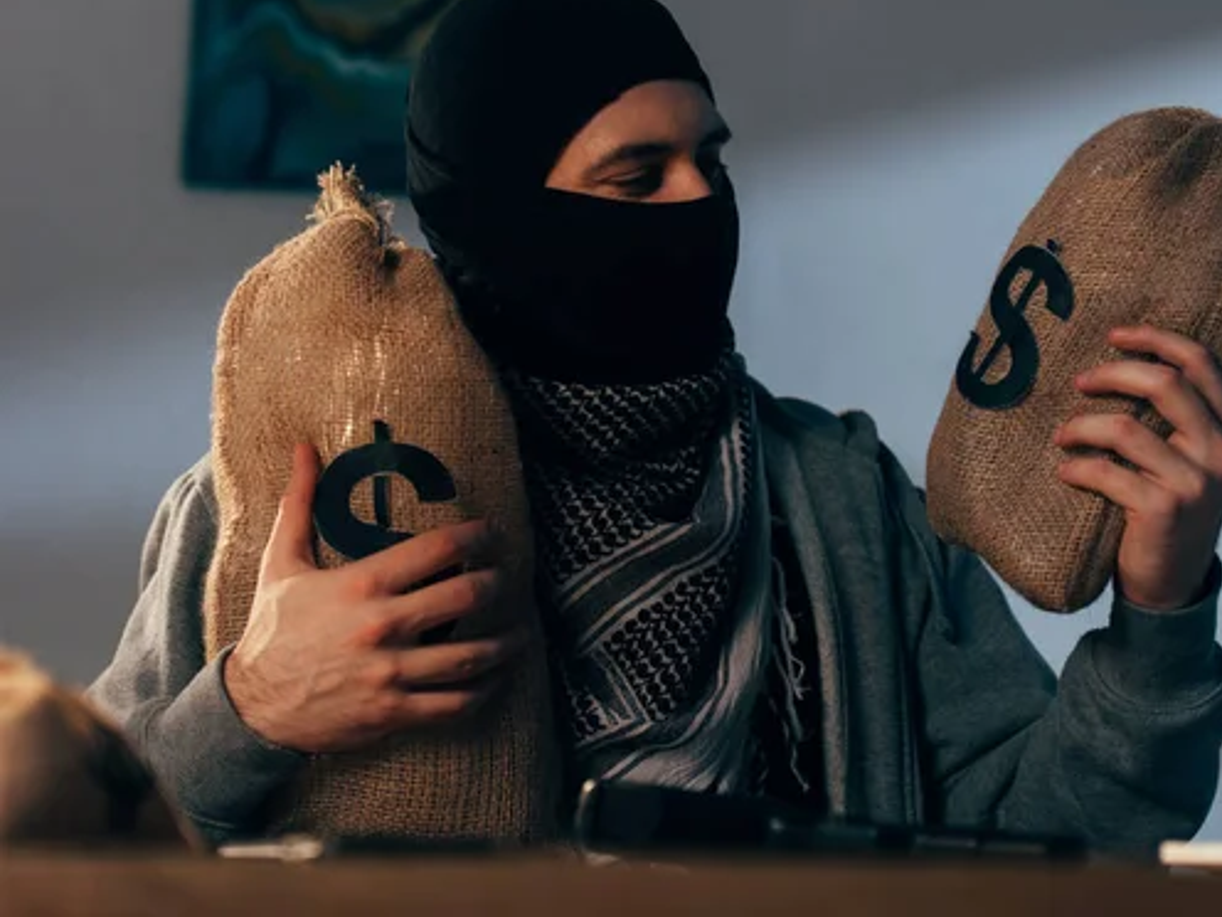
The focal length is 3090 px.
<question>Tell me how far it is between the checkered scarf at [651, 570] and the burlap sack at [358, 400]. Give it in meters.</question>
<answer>0.244m</answer>
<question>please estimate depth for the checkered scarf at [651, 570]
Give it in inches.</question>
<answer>73.9in</answer>
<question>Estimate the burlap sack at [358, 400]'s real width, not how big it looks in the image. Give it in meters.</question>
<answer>0.173m</answer>
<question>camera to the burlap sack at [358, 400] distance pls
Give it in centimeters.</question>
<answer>172.2cm</answer>
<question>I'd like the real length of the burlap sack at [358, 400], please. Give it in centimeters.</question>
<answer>37.6cm</answer>
